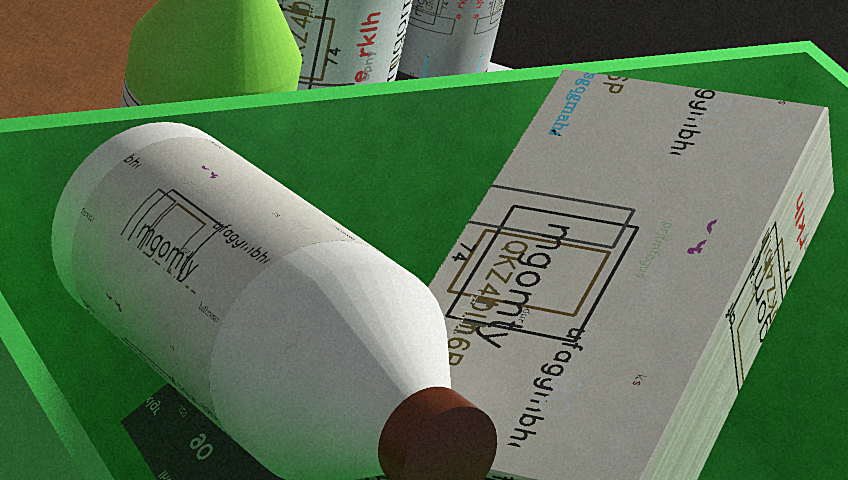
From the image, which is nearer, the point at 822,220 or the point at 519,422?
the point at 519,422

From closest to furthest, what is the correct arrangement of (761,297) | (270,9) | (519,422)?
(519,422) → (761,297) → (270,9)

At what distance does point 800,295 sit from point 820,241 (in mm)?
27

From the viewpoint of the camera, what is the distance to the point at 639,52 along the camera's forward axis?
4.720 feet

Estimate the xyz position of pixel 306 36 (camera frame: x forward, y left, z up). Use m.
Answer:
(1.004, 0.051, 0.088)

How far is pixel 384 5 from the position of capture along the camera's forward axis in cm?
100.9

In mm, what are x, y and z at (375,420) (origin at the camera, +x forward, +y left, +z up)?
(624, 13, -49)

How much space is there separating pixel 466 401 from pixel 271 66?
30.7 centimetres

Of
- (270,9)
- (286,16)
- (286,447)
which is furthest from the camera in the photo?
(286,16)

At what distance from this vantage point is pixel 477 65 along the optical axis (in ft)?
3.638

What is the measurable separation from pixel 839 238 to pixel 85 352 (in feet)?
0.983

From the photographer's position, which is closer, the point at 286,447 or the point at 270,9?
the point at 286,447

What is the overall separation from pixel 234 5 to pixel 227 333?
0.872 ft

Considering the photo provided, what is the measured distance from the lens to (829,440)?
3.043ft

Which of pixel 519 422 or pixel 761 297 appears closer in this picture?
pixel 519 422

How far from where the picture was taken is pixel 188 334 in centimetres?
66.2

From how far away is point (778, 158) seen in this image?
75.5 centimetres

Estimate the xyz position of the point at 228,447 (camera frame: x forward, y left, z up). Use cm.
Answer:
(76.0, 6.4, -6.8)

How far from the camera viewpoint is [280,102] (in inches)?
31.35

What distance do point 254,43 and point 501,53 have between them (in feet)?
1.921

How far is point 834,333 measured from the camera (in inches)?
36.10

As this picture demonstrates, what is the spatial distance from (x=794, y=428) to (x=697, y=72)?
0.160m

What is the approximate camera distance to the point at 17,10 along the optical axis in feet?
7.984
